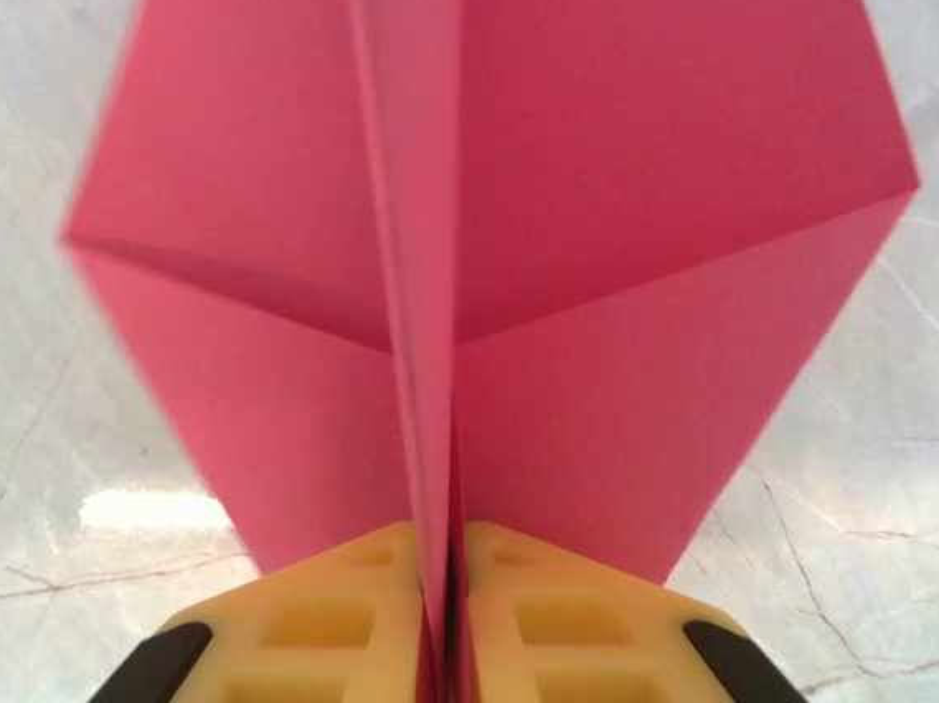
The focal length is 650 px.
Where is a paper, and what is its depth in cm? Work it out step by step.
Pixel: (481, 215)
Edges: (101, 300), (842, 300)
Apparent span = 842 − 101 = 741 px
Actual span ≈ 10.3 cm
Distance = focal length × actual span ÷ apparent span = 650 × 10.3 ÷ 741 = 9.0 cm
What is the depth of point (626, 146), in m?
0.081
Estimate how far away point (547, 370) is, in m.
0.089
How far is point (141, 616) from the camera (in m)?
0.103
